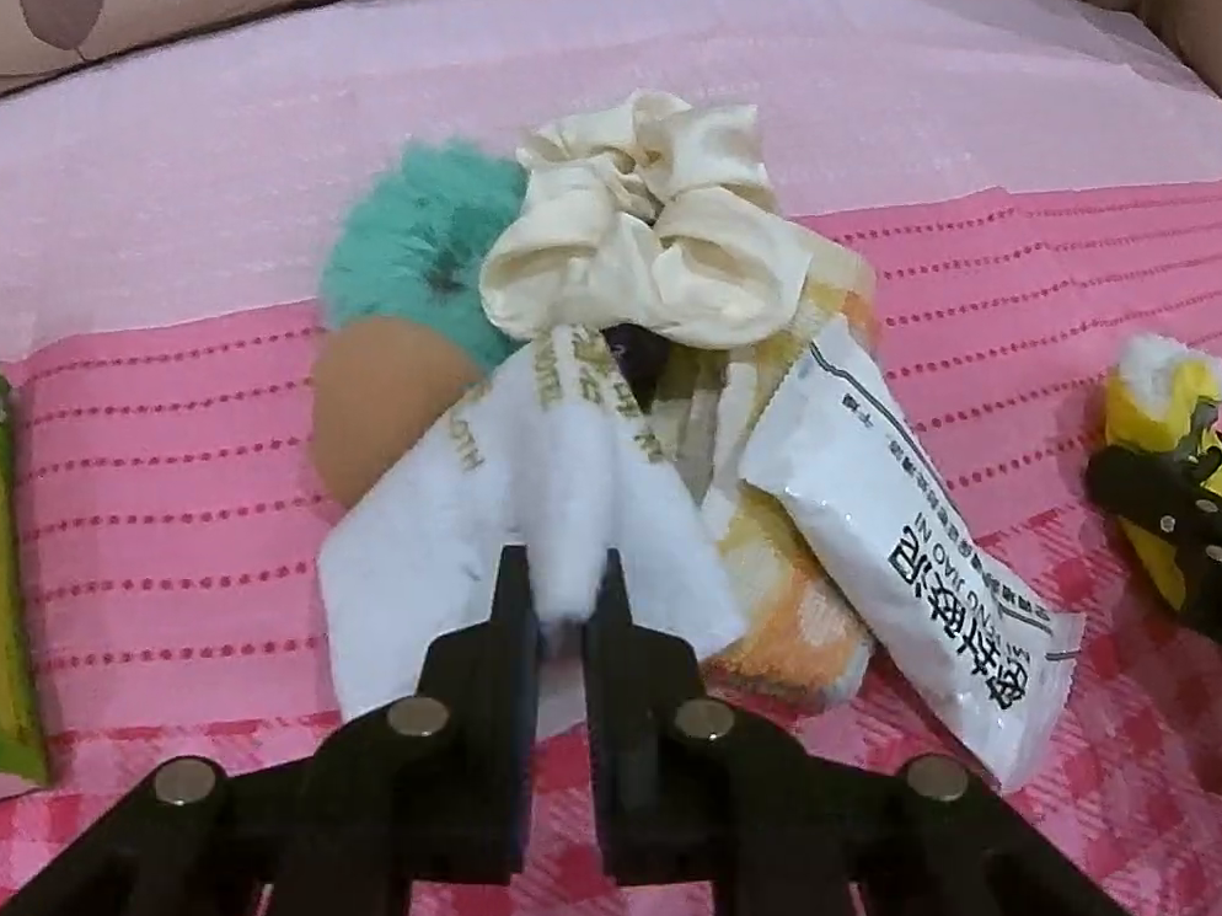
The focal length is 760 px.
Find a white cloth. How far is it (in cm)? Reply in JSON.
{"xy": [647, 219], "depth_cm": 18.3}
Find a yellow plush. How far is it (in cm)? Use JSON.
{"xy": [1167, 390], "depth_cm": 16.9}
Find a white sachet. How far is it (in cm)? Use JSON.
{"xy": [989, 657], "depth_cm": 13.6}
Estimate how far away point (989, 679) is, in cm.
13.4
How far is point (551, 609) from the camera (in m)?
0.109
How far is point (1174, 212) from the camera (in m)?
0.279
